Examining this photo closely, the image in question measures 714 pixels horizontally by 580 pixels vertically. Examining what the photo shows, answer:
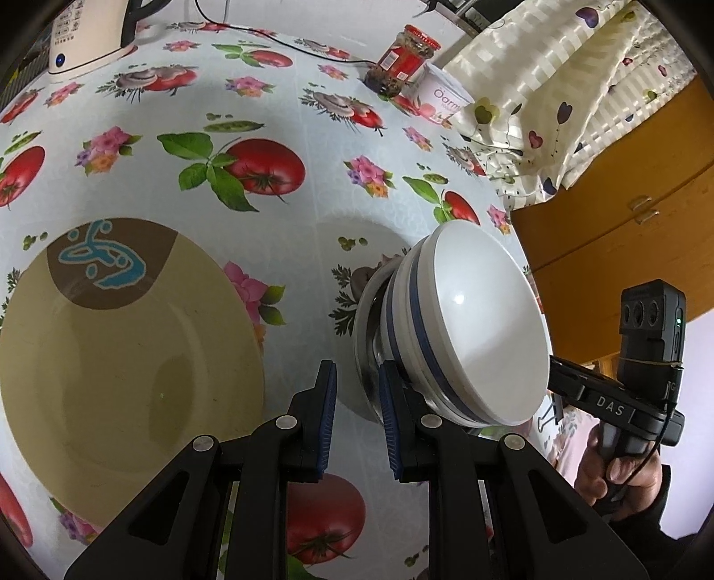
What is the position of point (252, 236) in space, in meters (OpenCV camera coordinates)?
(-0.067, -0.041, 0.166)

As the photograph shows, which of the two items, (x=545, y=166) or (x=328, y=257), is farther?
(x=545, y=166)

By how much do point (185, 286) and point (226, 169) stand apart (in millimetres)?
111

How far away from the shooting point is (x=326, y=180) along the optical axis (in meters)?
0.217

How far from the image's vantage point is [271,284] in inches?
6.40

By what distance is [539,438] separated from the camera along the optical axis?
258 millimetres

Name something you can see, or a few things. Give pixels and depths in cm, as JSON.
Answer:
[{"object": "steel bowl", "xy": [366, 357], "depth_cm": 13.4}, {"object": "tan plate", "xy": [120, 338], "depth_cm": 9.1}]

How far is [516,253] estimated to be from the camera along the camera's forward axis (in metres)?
0.361

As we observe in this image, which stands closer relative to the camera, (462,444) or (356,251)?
(462,444)

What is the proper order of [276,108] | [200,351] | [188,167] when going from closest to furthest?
[200,351], [188,167], [276,108]

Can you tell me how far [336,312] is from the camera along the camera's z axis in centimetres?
17.9

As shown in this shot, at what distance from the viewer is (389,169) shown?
0.271m

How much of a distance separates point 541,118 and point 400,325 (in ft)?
2.504

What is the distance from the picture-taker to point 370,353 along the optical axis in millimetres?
133

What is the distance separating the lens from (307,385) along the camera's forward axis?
0.153 meters

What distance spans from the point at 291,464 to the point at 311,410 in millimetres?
23

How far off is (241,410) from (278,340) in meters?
0.053

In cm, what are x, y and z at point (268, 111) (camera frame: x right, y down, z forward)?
(-8.5, -18.5, 21.4)
